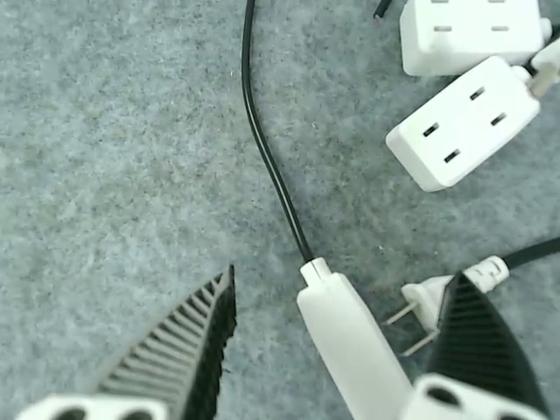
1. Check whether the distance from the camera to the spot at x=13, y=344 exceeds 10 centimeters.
yes
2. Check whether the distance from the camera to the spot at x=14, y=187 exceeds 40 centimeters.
no
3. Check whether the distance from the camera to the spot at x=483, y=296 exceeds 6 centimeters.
yes
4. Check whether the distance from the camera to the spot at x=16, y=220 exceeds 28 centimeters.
no
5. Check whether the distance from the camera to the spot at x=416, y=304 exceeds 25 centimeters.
no
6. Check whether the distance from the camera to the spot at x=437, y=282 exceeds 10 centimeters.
yes
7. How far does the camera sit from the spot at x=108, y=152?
about 16.7 centimeters
